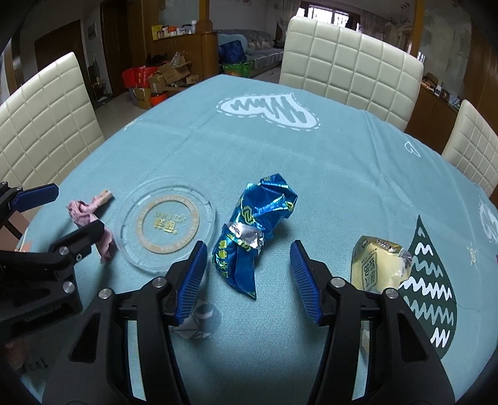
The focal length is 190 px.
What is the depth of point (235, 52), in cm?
195.7
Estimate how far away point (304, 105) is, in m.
0.309
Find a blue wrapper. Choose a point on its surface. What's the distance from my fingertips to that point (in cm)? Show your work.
Where the fingertips would meet: pixel (250, 252), depth ≈ 12.9 cm
Blue wrapper: pixel (258, 218), depth ≈ 12.3 cm
Ahead = object depth − fingertip depth = 12.3 − 12.9 = -0.6 cm
Right of the fingertips ≈ 0.6 cm
Down from the fingertips ≈ -2.5 cm
Total distance = √(ahead² + right² + down²) = √((-0.6)² + 0.6² + (-2.5)²) = 2.6 cm
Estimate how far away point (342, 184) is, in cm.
18.7
